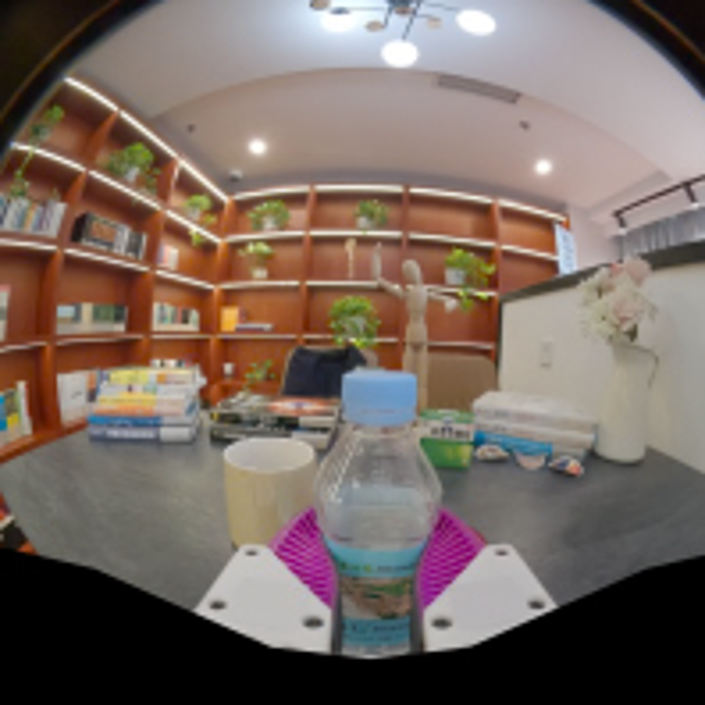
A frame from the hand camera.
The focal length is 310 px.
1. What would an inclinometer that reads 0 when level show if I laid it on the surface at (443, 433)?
about 87°
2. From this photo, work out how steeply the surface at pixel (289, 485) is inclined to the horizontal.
about 88°
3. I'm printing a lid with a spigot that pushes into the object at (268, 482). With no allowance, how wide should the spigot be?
about 0.07 meters
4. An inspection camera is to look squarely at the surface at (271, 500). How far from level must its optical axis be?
about 3°
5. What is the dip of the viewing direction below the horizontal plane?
about 3°
